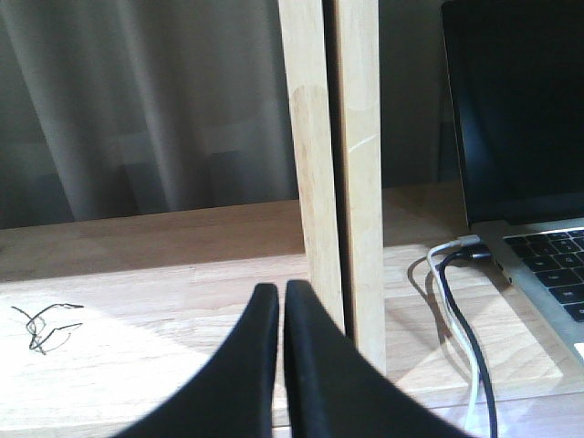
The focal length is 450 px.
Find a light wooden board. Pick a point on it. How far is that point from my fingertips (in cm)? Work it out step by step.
Where the fingertips would meet: pixel (280, 313), depth ≈ 12.0 cm
Light wooden board: pixel (301, 15), depth ≈ 19.3 cm
Ahead = object depth - fingertip depth = 19.3 - 12.0 = 7.3 cm
Right of the fingertips ≈ 0.9 cm
Down from the fingertips ≈ -10.8 cm
Distance = √(ahead² + right² + down²) = √(7.3² + 0.9² + (-10.8)²) = 13.1 cm
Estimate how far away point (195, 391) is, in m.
0.071
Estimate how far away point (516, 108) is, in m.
0.435
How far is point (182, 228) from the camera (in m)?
0.531
